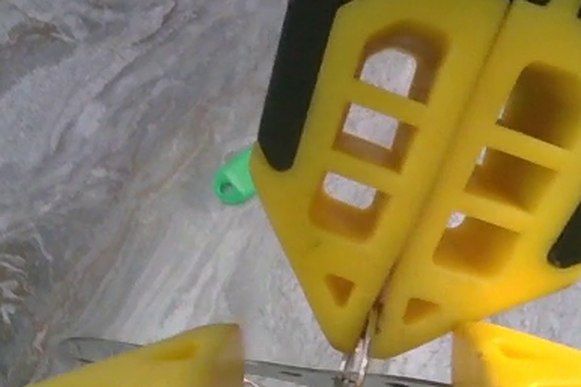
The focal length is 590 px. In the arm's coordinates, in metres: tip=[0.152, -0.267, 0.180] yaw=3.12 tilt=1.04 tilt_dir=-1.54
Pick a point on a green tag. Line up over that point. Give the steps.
Green tag: at (234, 185)
Where the gripper would land: (345, 355)
Error right in the image ≈ -0.071 m
Error up in the image ≈ 0.122 m
Image right, in the arm's axes = (cos(yaw), sin(yaw)) = (cos(3.12), sin(3.12)) = (-1.000, 0.022)
Image up, in the arm's axes = (-sin(yaw), cos(yaw)) = (-0.022, -1.000)
Move = error right * image right + error up * image up = -0.071 * (-1.000, 0.022) + 0.122 * (-0.022, -1.000) = (0.068, -0.124) m
Goal = tip + move = (0.152, -0.267) + (0.068, -0.124) = (0.220, -0.391) m
Length of the move = sqrt(0.068^2 + (-0.124)^2) = 0.141 m
Lined up to begin with (within 0.02 m)? 0.141 >= 0.02, so no
